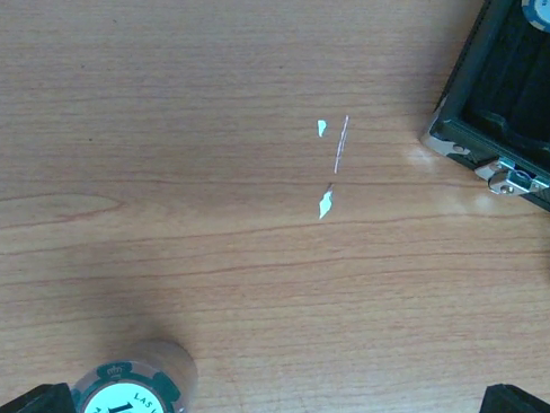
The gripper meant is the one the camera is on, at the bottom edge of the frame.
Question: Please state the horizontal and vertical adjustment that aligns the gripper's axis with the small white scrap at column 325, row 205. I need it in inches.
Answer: right: 0.9 / up: 0.0

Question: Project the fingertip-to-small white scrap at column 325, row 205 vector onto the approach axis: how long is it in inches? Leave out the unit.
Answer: 5.4

